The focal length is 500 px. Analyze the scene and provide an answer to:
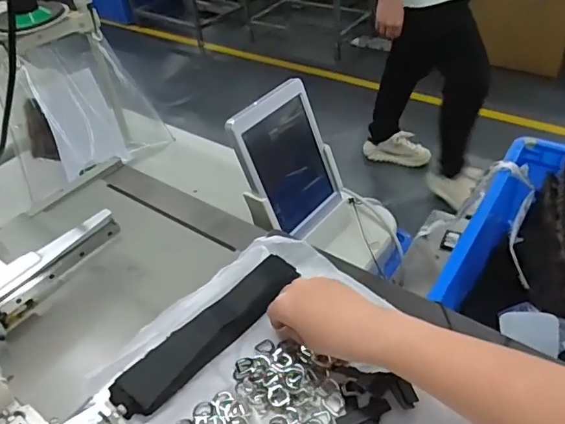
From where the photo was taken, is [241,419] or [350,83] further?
[350,83]

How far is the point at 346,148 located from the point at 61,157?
1.507 metres

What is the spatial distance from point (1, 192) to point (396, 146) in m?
1.544

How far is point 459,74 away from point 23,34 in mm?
1309

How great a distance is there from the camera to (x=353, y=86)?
7.013 feet

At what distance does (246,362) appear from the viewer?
0.486m

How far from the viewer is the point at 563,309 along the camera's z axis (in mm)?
699

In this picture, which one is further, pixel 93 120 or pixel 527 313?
pixel 93 120

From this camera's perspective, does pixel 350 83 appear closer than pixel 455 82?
No

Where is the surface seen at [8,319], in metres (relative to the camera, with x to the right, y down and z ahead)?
(-0.286, 0.113, 0.522)

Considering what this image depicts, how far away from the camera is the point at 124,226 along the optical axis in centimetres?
65.3

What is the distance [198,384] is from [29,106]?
0.625m

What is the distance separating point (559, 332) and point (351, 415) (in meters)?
0.358

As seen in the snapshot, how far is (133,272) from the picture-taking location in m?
0.622

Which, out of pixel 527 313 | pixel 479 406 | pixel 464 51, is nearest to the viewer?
pixel 479 406

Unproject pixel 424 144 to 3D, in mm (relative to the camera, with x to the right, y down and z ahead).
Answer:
(573, -273, 2016)

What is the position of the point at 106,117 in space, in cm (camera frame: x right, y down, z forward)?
(-33.9, -18.3, 96.5)

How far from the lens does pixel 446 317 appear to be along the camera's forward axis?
51.5cm

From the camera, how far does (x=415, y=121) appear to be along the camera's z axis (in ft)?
6.602

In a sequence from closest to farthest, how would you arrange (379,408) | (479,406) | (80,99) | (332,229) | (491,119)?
(479,406) → (379,408) → (332,229) → (80,99) → (491,119)

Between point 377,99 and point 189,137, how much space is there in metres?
1.219

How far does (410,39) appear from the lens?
5.791ft

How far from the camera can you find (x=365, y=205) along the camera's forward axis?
0.806 meters
